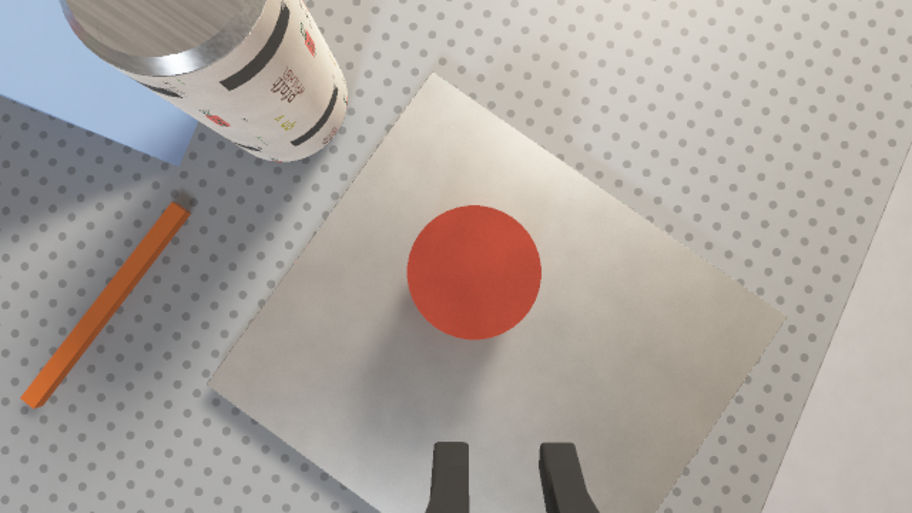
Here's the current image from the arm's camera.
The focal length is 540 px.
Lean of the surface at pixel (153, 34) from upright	90°
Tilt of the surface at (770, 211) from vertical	90°
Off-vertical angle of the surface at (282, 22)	0°
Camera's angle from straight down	3°
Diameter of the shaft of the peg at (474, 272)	5.2 cm
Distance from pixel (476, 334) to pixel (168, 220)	17.4 cm
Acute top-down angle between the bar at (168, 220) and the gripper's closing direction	53°
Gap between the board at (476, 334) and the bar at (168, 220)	6.2 cm
